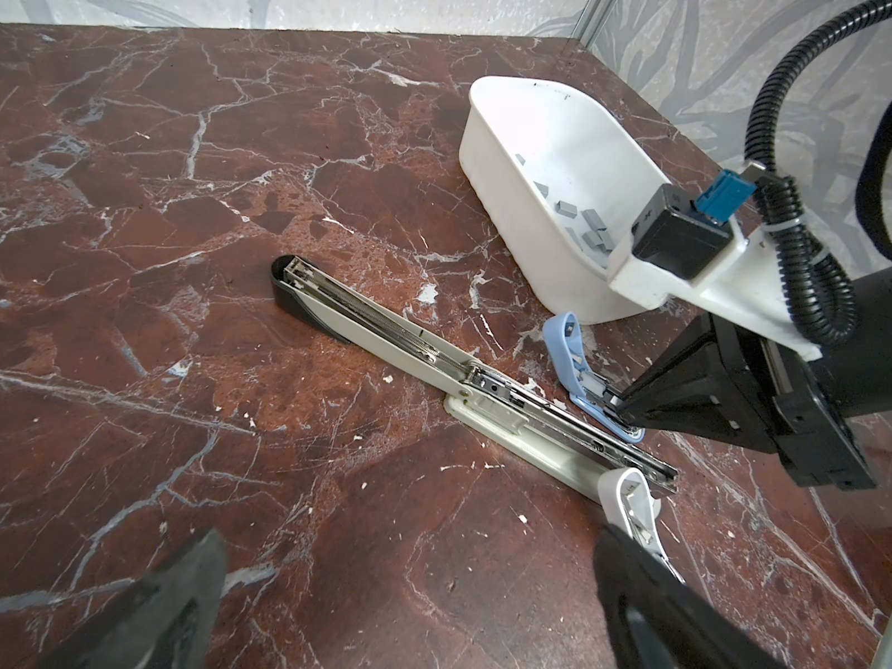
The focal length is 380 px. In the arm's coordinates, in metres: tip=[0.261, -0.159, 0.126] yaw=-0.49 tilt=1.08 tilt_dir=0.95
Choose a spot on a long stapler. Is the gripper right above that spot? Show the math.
Long stapler: pixel (397, 342)
Going straight down, the gripper lands at: (349, 580)
Gap right in the image ≈ 0.018 m
Gap up in the image ≈ 0.119 m
Image right, in the arm's axes = (cos(yaw), sin(yaw)) = (cos(-0.49), sin(-0.49)) = (0.882, -0.471)
Image up, in the arm's axes = (-sin(yaw), cos(yaw)) = (0.471, 0.882)
Move = gap right * image right + gap up * image up = 0.018 * (0.882, -0.471) + 0.119 * (0.471, 0.882) = (0.072, 0.096) m
Goal = tip + move = (0.261, -0.159) + (0.072, 0.096) = (0.333, -0.063) m
Distance to move = sqrt(0.072^2 + 0.096^2) = 0.120 m
Lined up (within 0.02 m)? 0.120 >= 0.02, so no
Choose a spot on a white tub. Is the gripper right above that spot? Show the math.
White tub: pixel (507, 232)
Going straight down, the gripper lands at: (349, 580)
Gap right in the image ≈ 0.117 m
Gap up in the image ≈ 0.242 m
Image right, in the arm's axes = (cos(yaw), sin(yaw)) = (cos(-0.49), sin(-0.49)) = (0.882, -0.471)
Image up, in the arm's axes = (-sin(yaw), cos(yaw)) = (0.471, 0.882)
Move = gap right * image right + gap up * image up = 0.117 * (0.882, -0.471) + 0.242 * (0.471, 0.882) = (0.217, 0.158) m
Goal = tip + move = (0.261, -0.159) + (0.217, 0.158) = (0.478, -0.001) m
Distance to move = sqrt(0.217^2 + 0.158^2) = 0.268 m
Lined up (within 0.02 m)? 0.268 >= 0.02, so no
